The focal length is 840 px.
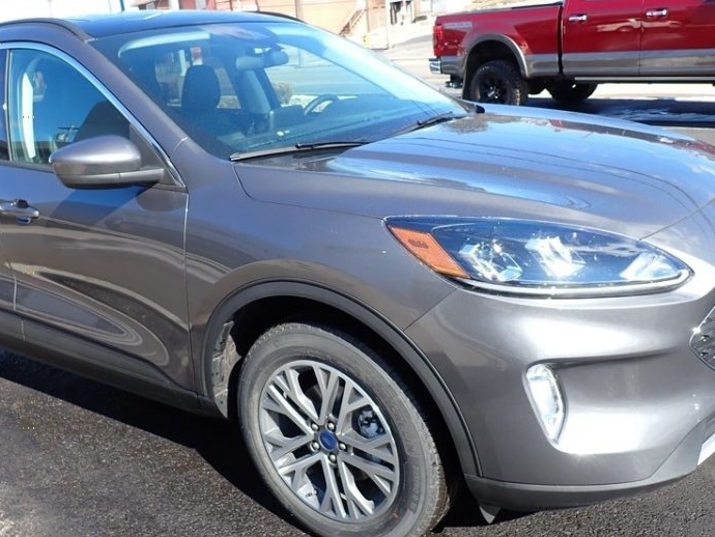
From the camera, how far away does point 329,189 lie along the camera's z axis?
103 inches

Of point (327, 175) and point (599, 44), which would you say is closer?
point (327, 175)

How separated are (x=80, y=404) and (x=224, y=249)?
1838 mm

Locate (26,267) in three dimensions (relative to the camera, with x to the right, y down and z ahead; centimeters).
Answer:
(-137, 0, 342)

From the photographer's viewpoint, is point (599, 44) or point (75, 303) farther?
point (599, 44)

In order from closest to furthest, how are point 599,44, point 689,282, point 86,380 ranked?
point 689,282 < point 86,380 < point 599,44

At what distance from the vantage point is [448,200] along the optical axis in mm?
2486

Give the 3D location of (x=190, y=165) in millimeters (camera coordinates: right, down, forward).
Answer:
(-571, -352, 2855)

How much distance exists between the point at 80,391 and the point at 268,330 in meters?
1.97

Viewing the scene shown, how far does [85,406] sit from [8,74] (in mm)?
1608

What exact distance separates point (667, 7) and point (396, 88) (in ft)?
23.6

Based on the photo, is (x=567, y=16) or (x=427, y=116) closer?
(x=427, y=116)

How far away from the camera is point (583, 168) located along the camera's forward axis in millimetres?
2749

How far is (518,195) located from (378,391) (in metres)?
0.71

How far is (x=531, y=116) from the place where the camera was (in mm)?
3625

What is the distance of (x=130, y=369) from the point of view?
10.5ft

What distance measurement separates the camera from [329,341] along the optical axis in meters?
2.54

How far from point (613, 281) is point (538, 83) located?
970cm

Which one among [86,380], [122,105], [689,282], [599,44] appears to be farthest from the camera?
[599,44]

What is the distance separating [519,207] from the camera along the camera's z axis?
2.43m

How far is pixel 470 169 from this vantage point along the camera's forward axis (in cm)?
272

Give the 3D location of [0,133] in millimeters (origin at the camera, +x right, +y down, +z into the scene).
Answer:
(-1546, -586, 3583)

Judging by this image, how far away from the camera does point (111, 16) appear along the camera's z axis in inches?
146
